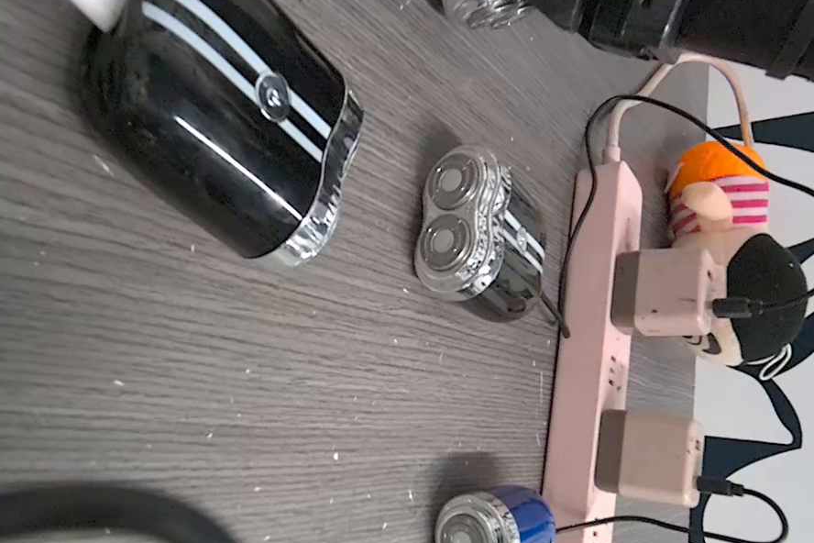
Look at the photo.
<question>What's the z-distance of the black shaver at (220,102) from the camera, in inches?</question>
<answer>around 5.2 in</answer>
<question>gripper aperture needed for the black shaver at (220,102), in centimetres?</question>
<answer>around 6.4 cm</answer>
